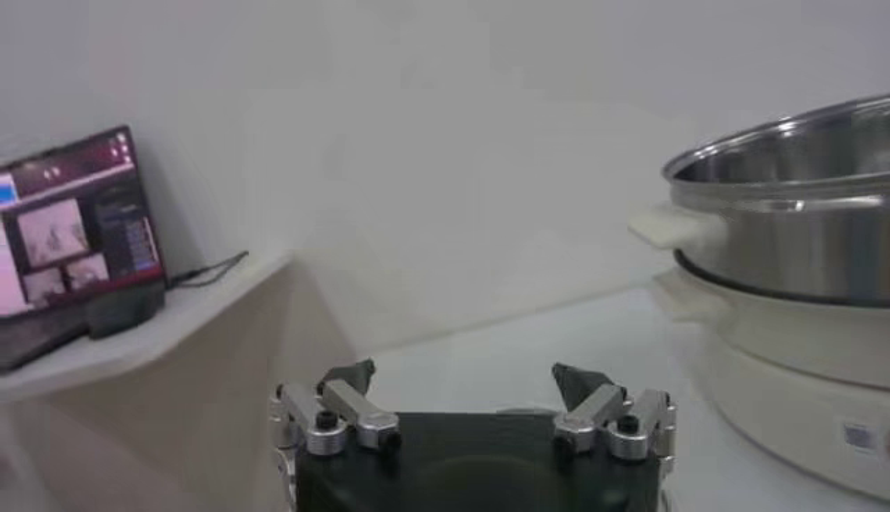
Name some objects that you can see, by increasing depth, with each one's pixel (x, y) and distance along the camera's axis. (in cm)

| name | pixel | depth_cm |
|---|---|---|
| white electric steamer pot | [778, 234] | 27.4 |
| black laptop | [77, 226] | 71.3 |
| black cable | [181, 280] | 71.9 |

